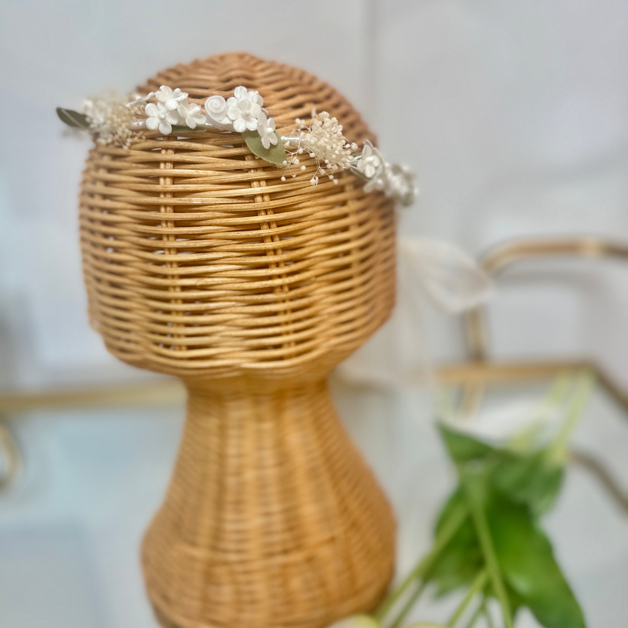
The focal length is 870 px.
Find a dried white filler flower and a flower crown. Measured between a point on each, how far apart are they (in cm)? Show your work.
Dried white filler flower: at (111, 119), depth ≈ 45.5 cm
Flower crown: at (252, 130), depth ≈ 43.6 cm
Gap in the image plane ≈ 7.6 cm
Depth gap = 45.5 − 43.6 = 1.9 cm
Total distance = √(gap in the image plane² + depth gap²) = √(7.6² + 1.9²) = 7.8 cm
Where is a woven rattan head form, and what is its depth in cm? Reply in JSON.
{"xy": [233, 242], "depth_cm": 44.7}
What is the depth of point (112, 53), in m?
0.583
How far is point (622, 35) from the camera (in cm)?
64.5
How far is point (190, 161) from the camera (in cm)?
44.2
